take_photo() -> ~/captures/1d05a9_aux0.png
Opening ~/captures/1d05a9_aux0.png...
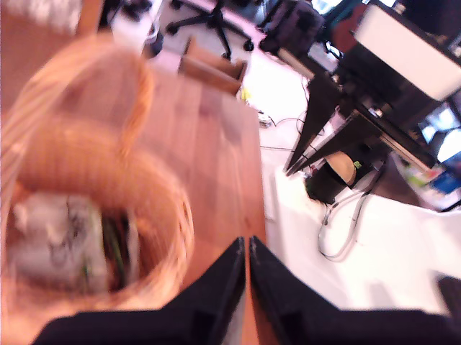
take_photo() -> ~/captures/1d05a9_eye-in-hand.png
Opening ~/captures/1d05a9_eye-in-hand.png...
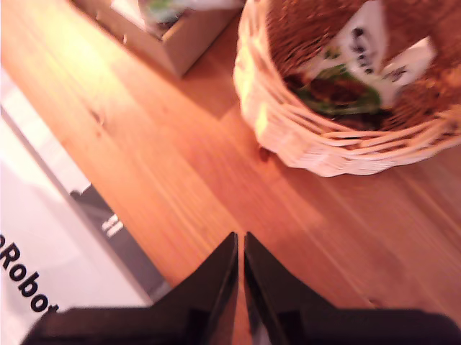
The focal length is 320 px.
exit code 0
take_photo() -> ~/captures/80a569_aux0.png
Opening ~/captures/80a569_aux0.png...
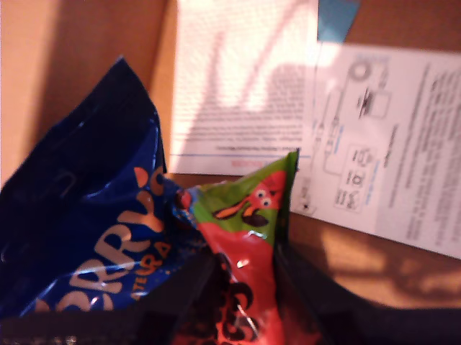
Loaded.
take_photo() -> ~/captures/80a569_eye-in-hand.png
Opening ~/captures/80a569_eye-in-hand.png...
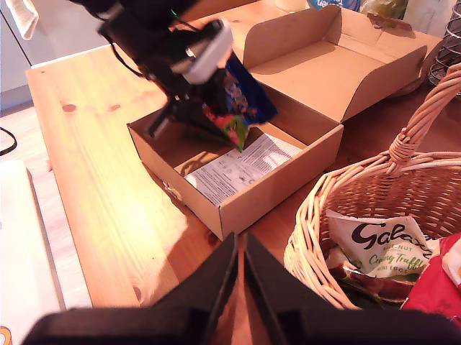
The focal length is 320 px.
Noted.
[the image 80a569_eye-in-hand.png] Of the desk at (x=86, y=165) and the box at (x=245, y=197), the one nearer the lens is the box.
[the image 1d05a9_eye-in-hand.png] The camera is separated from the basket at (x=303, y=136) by twenty-two centimetres.
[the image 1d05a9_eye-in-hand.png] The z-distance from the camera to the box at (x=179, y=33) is twenty-eight centimetres.
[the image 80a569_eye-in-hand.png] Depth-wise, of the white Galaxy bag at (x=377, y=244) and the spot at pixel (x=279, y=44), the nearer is the white Galaxy bag at (x=377, y=244).
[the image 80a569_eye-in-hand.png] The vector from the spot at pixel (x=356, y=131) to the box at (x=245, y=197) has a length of twenty-five centimetres.
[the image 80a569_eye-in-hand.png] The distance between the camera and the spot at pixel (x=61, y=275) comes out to thirty-seven centimetres.
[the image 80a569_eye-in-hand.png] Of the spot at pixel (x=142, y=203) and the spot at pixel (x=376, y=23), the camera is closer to the spot at pixel (x=142, y=203).
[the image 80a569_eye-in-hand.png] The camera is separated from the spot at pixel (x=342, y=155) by forty-seven centimetres.
